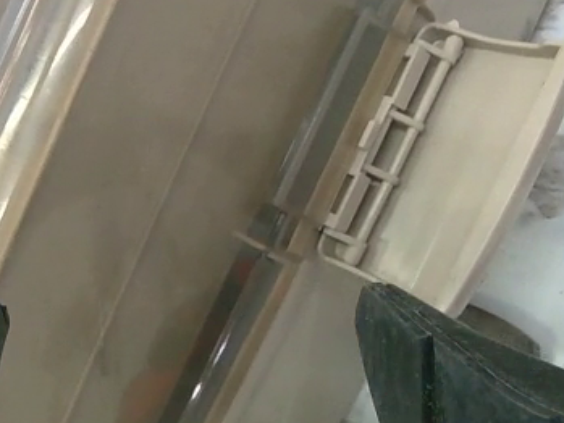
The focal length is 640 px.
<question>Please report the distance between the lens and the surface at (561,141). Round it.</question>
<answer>About 29cm</answer>
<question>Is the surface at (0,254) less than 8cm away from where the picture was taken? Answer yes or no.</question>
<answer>No</answer>
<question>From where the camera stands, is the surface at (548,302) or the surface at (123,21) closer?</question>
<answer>The surface at (123,21)</answer>
